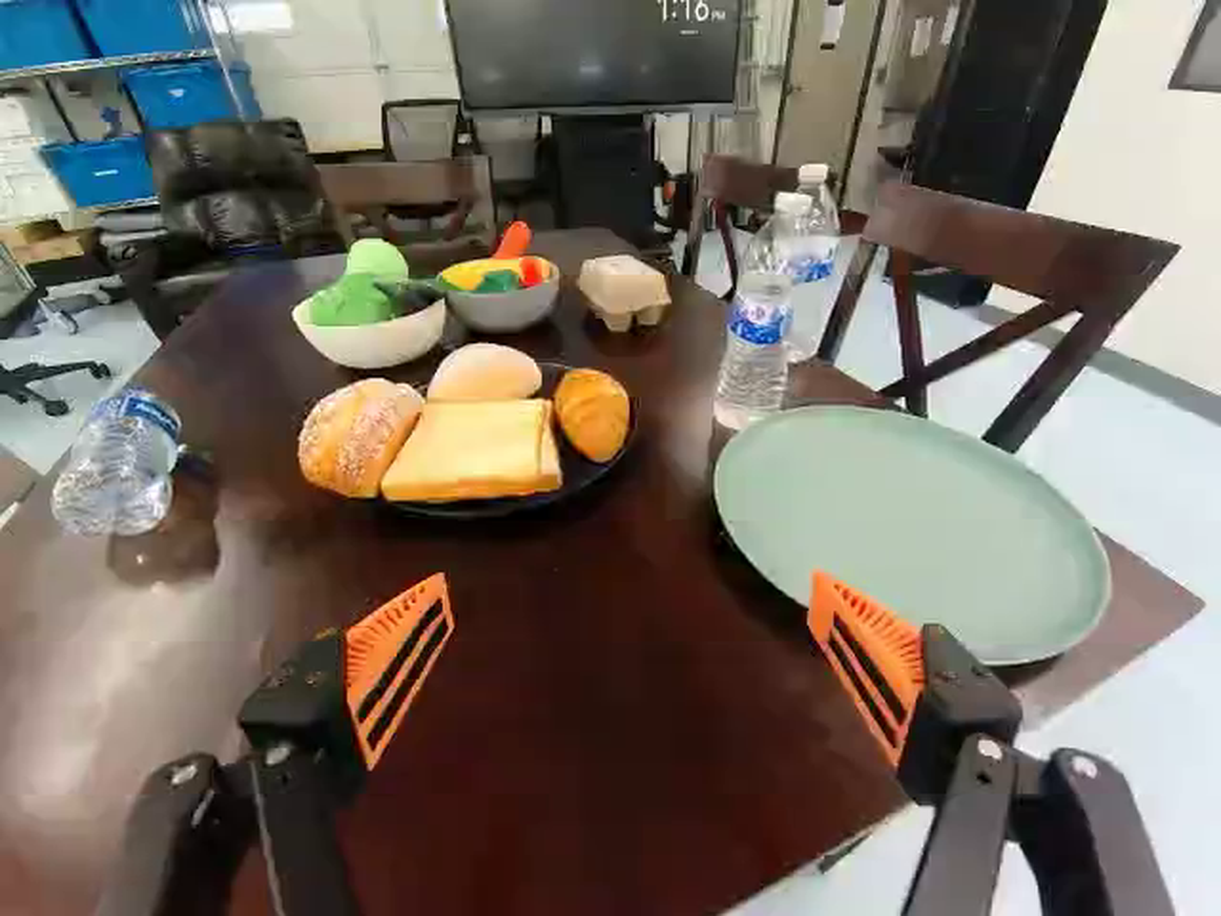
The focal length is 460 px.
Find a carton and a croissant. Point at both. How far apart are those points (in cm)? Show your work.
Carton: at (624, 292), depth ≈ 58.6 cm
Croissant: at (594, 415), depth ≈ 38.5 cm
Offset across the image ≈ 18.7 cm
Depth offset = 58.6 - 38.5 = 20.1 cm
Total distance = √(offset across the image² + depth offset²) = √(18.7² + 20.1²) = 27.5 cm
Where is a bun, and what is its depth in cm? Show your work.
Location: (487, 373)
Edges: (435, 373), (540, 373)
Span in pixels = 540 - 435 = 105 px
Actual span ≈ 9.8 cm
Depth = focal length · actual span / span in pixels = 460 · 9.8 / 105 = 42.9 cm
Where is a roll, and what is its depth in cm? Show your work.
Location: (357, 434)
Edges: (312, 409), (396, 453)
Span in pixels = √((396 - 312)² + (453 - 409)²) = 95 px
Actual span ≈ 6.7 cm
Depth = focal length · actual span / span in pixels = 460 · 6.7 / 95 = 32.4 cm
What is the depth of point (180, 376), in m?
0.530
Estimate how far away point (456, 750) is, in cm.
21.7
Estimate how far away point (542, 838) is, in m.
0.190
